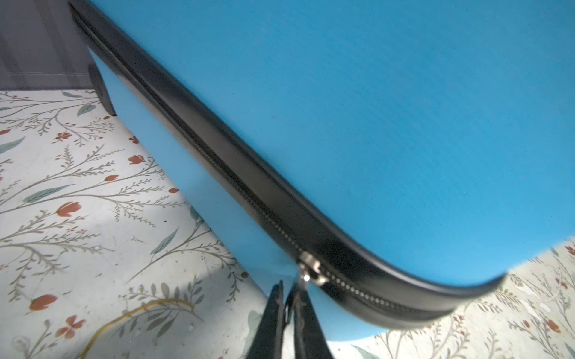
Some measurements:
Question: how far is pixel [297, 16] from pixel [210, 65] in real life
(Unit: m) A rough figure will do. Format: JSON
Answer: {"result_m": 0.04}

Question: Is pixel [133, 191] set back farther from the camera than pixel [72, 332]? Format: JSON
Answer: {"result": true}

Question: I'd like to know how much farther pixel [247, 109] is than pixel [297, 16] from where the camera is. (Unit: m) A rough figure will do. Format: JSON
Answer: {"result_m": 0.02}

